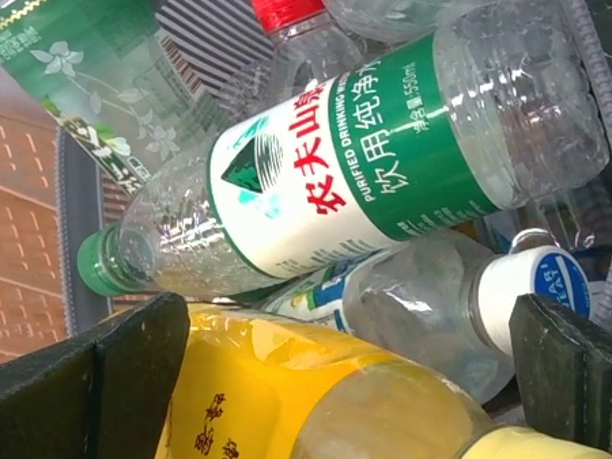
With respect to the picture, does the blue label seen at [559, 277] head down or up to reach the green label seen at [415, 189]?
up
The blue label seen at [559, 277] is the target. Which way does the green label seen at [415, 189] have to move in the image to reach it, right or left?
right
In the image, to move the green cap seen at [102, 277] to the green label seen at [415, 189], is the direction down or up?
up
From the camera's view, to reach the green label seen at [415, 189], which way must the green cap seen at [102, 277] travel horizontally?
right
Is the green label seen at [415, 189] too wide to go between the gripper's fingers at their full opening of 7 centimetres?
no
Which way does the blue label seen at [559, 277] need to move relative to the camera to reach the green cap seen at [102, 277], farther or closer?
farther
